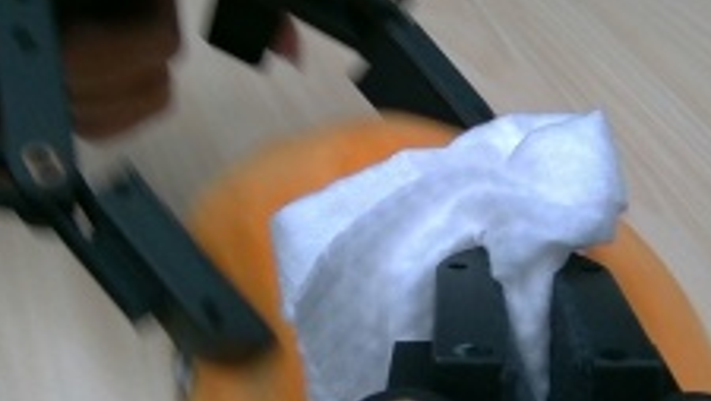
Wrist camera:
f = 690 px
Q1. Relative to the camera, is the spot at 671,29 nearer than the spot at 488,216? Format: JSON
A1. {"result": false}

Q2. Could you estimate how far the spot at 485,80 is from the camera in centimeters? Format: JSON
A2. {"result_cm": 33.4}

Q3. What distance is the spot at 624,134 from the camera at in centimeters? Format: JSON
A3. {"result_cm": 30.6}

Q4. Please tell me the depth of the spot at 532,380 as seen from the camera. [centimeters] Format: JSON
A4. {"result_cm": 8.6}

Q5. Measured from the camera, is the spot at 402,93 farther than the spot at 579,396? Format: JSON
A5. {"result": true}

